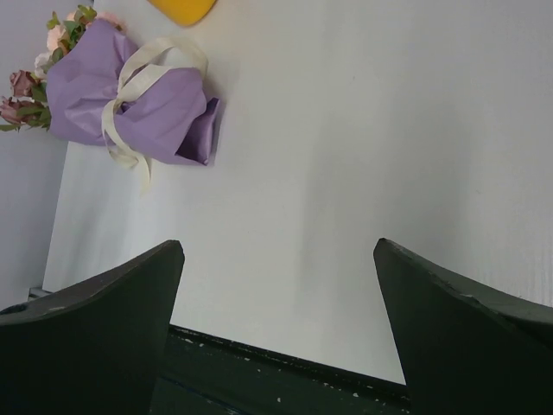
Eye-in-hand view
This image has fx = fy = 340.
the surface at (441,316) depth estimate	89 mm.
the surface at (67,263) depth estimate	673 mm.
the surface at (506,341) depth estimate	63 mm.
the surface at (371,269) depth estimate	339 mm.
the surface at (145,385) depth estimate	109 mm.
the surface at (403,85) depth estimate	355 mm.
